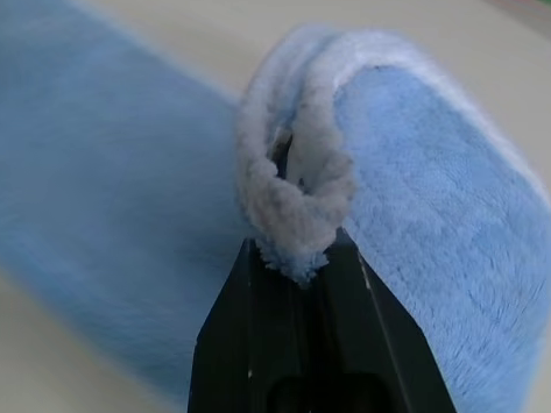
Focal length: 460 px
Please verify whether the lens is less than 20cm from the point at <378, 294>.
yes
Which is more close to camera, the point at <302, 112> or the point at <122, 112>? Reply in plain English.
That would be the point at <302, 112>.
How far does the point at <56, 282> lie from the point of view of this shot in centimetres? Reply in plain English.
13.5cm or so.
distance from camera to the point at <474, 312> in centimetres? Reply in plain English.
Roughly 11.8cm from the viewpoint.
How far is the point at <295, 236> from where the picture was taken in centimetres? Reply in plain English.
The point at <295, 236> sits about 6.8cm away.
distance camera the point at <470, 225>
Measure in centimetres. Reply in plain English.
Its depth is about 12.6cm.
